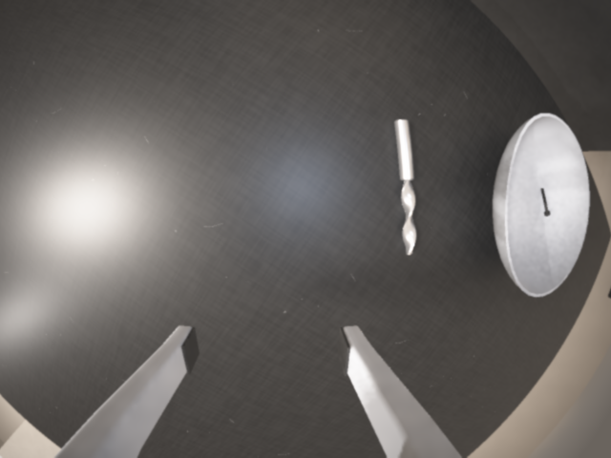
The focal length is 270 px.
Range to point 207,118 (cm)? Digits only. 20
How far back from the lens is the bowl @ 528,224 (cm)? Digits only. 25
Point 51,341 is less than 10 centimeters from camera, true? no
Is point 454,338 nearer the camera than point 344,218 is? no
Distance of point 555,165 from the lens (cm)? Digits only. 23
